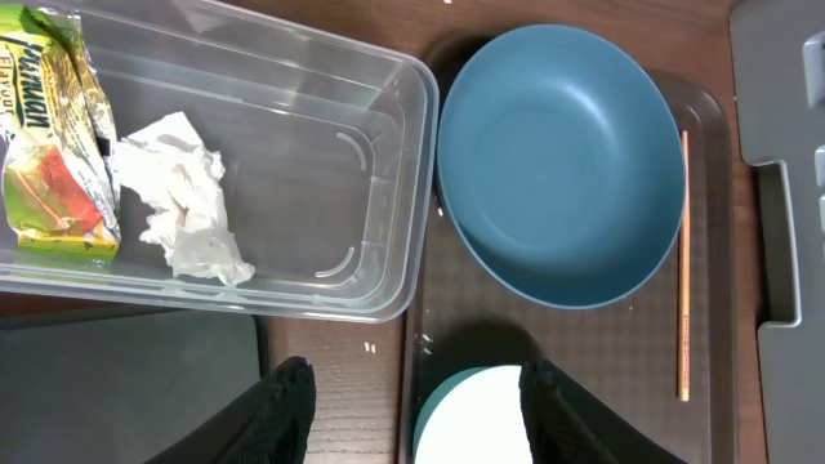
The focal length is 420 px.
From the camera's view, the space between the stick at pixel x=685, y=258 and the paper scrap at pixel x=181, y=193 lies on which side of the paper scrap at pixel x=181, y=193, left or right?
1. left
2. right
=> 2
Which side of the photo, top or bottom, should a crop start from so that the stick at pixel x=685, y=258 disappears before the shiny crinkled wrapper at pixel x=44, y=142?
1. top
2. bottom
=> 2
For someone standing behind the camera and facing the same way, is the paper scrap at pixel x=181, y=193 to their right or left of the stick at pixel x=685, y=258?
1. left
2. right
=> 1
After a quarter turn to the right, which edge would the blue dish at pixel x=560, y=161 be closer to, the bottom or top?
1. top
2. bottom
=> 2
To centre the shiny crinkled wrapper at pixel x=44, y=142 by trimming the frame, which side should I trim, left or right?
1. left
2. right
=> 2
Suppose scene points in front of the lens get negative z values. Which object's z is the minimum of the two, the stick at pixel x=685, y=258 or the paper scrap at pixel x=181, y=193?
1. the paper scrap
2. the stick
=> 2
